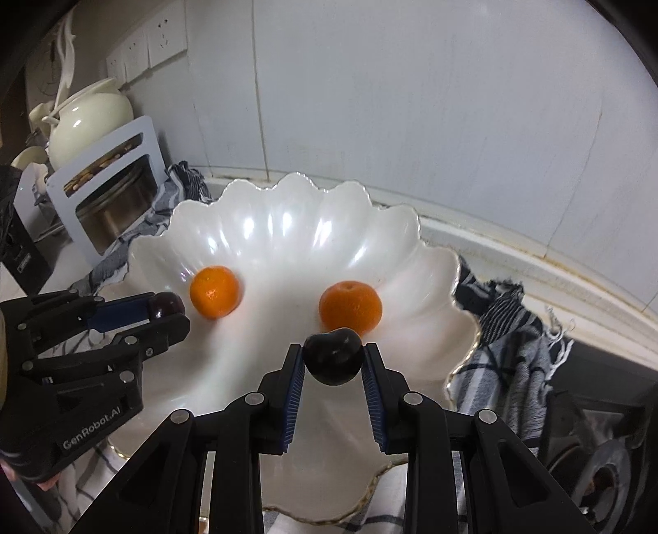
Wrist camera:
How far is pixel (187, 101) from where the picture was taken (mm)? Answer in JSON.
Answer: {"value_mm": 231}
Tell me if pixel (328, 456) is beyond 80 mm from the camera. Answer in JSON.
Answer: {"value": true}
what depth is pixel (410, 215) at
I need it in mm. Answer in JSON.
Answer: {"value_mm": 207}
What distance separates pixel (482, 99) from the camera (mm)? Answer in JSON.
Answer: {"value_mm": 140}
